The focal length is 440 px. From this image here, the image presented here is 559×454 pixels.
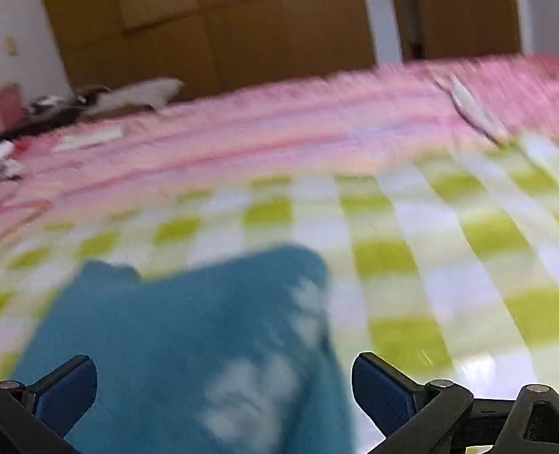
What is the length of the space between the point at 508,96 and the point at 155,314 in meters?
0.83

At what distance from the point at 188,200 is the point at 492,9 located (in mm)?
2733

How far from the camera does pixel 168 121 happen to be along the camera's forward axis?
1101mm

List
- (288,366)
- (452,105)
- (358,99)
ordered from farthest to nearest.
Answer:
(358,99) → (452,105) → (288,366)

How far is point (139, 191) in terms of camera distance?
0.69 metres

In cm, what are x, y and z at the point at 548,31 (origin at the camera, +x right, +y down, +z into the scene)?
(175.0, -125.3, 223.4)

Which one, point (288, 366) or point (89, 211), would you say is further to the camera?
point (89, 211)

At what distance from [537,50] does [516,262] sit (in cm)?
290.9

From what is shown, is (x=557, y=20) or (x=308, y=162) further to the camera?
(x=557, y=20)

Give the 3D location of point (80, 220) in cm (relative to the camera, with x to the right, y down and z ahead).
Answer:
(-30.6, -1.3, 63.5)

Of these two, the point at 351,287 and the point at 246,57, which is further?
the point at 246,57

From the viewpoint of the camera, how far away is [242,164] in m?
0.69

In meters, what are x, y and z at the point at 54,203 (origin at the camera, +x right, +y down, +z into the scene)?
(-0.431, -0.051, 0.772)

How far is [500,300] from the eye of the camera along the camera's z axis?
12.09 inches

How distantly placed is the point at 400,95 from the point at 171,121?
575 mm

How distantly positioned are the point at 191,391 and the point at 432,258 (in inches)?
10.15

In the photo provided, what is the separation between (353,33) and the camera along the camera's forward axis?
2.10 meters

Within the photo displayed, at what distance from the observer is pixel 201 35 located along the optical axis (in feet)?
6.84

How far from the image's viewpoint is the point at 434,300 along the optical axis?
32.8cm

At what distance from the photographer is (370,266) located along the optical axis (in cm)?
38.2

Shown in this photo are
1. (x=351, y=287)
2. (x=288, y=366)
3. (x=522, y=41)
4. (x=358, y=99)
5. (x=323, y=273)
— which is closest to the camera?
(x=288, y=366)

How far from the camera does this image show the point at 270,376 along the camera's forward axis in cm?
18.7

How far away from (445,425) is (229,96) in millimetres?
1218
